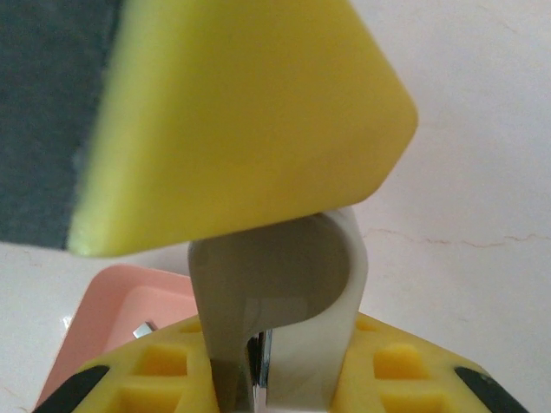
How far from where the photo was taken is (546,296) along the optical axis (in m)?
0.257

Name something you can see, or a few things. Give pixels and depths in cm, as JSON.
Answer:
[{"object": "white stapler", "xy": [285, 267], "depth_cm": 5.5}]

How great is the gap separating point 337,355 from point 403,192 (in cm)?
25.6

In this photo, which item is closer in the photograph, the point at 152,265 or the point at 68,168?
the point at 68,168

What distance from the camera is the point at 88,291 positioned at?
229 millimetres

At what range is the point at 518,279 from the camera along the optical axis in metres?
0.263

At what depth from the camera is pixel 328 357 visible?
0.212ft

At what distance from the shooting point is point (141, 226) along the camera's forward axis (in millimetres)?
32

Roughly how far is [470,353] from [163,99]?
0.287m

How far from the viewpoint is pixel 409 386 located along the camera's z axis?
58 millimetres

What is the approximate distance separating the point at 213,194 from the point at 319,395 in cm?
5.3

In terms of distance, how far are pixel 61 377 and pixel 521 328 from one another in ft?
1.057

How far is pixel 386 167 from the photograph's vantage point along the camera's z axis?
4.6 centimetres

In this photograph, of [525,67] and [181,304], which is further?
[525,67]

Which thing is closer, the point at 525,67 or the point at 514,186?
the point at 514,186

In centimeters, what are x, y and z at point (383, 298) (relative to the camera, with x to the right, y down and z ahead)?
(8.3, 7.1, 26.2)

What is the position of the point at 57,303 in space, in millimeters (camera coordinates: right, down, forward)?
(-174, 78, 270)

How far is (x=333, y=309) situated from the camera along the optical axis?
0.192 feet
